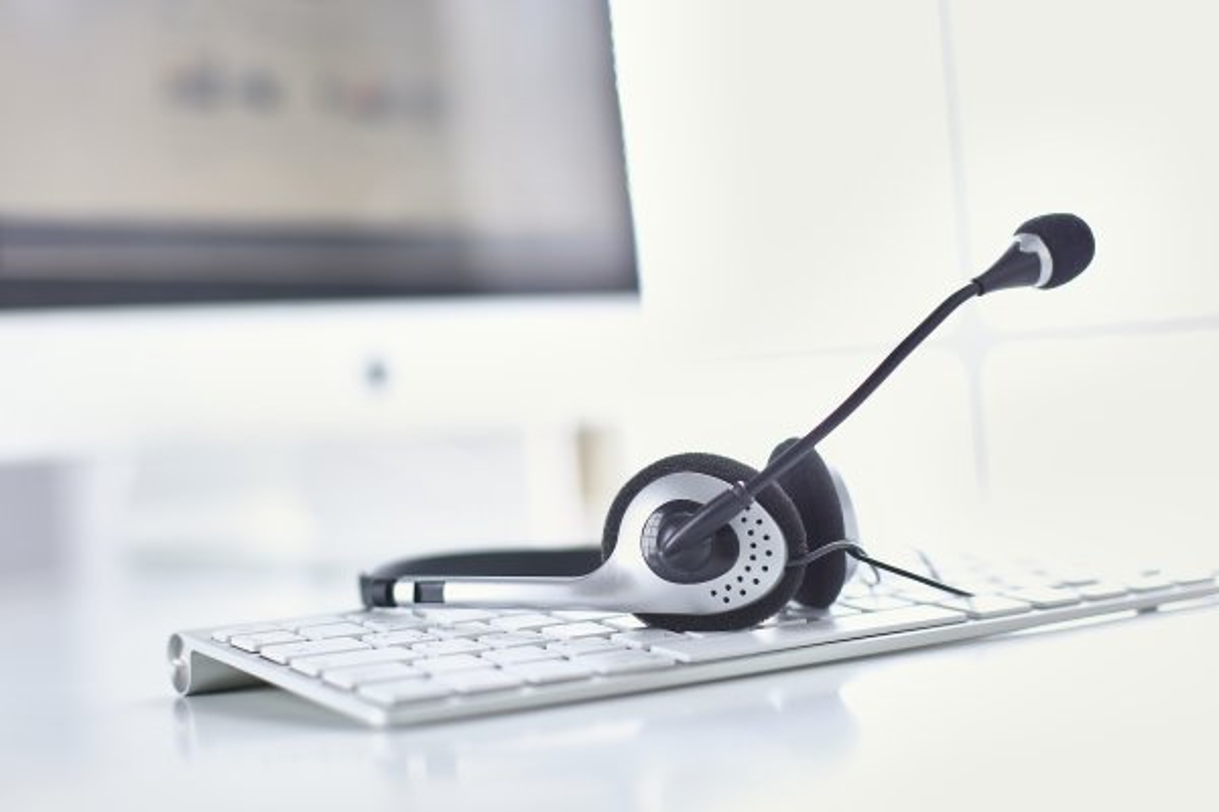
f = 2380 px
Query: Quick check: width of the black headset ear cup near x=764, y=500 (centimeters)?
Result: 5.4 centimeters
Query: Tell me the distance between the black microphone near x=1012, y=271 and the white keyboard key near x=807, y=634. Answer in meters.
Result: 0.123 meters
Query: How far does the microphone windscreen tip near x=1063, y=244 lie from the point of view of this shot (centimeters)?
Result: 68.0 centimeters
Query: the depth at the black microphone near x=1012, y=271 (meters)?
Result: 0.678 meters
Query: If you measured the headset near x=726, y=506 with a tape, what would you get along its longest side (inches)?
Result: 8.8 inches
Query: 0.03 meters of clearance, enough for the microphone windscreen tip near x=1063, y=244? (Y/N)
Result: Y
